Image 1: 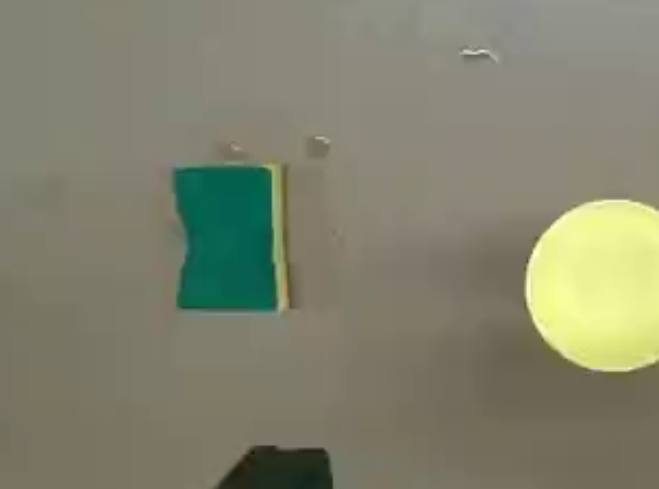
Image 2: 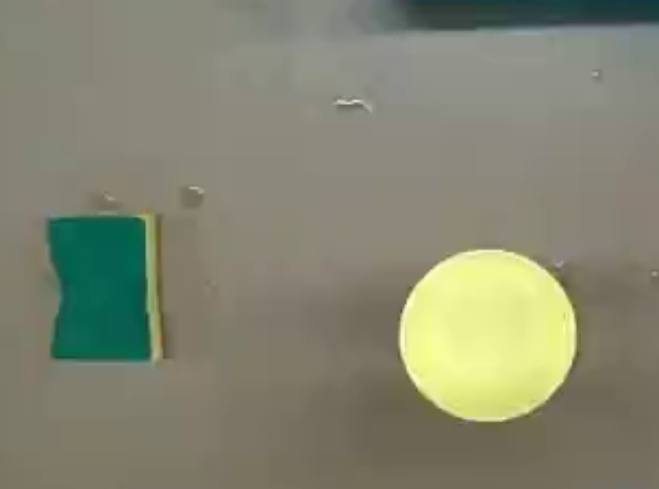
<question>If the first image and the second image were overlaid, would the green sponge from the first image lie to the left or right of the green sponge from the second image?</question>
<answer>Right</answer>
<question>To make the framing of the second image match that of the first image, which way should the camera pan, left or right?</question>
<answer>Left</answer>
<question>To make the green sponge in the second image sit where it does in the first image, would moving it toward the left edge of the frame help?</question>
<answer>No</answer>
